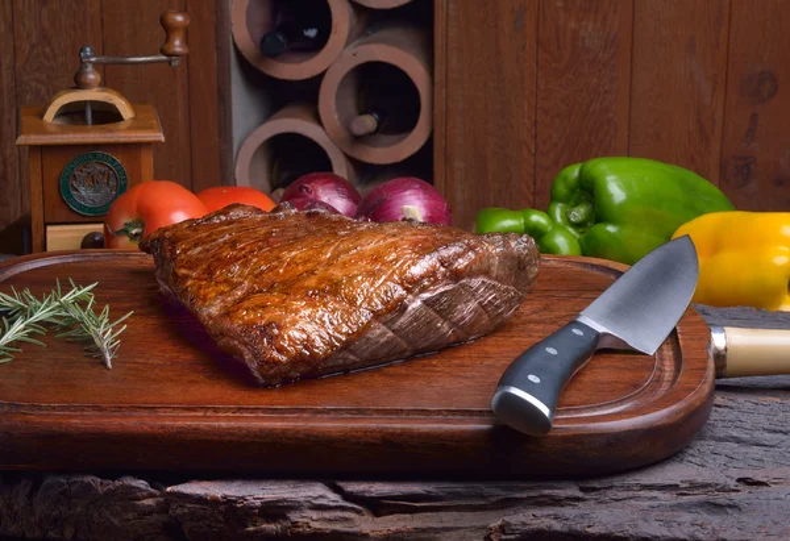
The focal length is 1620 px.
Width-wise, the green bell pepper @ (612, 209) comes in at 0.1 metres.
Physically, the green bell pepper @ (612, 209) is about 0.2 metres in length.
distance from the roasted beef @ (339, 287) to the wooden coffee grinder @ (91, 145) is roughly 0.4 metres
